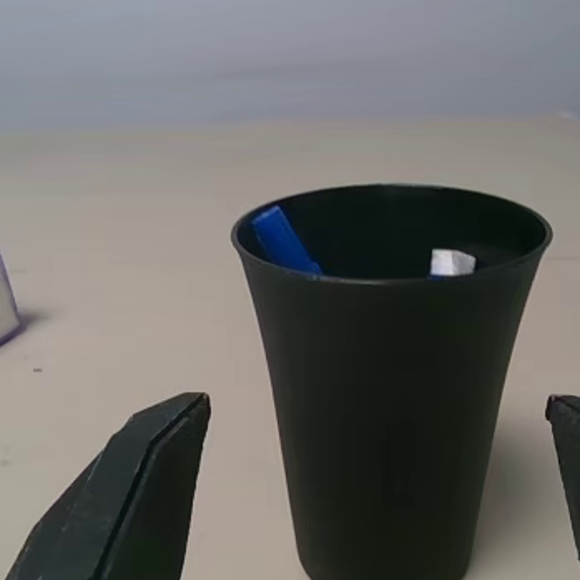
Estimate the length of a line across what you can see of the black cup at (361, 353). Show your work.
Actual size ≈ 12.9 cm
Opposite edges: (307, 572), (404, 185)
Size in the image = √((404 - 307)² + (572 - 185)²) = 399 px
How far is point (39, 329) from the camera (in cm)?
39.2
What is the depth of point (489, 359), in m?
0.166
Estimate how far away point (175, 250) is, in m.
0.510
